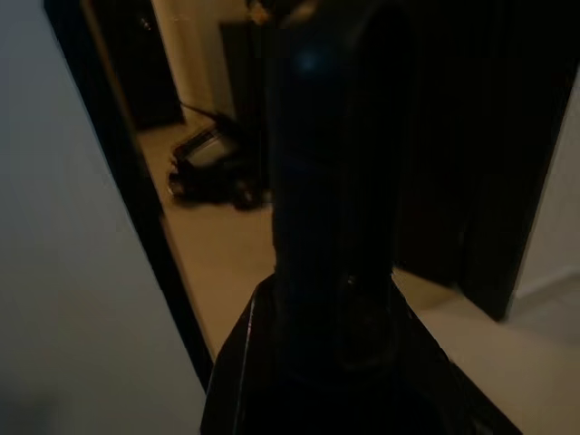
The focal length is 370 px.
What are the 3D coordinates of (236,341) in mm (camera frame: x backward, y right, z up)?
(-72, -10, -25)

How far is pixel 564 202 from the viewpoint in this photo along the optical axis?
2.649 ft

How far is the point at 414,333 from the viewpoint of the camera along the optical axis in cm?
7.2

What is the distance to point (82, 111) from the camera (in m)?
0.34

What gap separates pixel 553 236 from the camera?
83.5cm

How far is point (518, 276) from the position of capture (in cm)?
83.8

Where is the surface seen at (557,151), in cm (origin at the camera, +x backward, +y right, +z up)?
(-75.7, 56.1, 12.6)

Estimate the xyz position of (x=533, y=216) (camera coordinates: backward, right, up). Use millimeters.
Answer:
(-789, 531, -9)

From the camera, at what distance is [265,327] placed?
0.07 m

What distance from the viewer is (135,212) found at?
0.42 m

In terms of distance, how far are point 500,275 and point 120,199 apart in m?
0.85

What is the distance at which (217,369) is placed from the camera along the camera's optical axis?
0.231 ft

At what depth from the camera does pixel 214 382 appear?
69mm
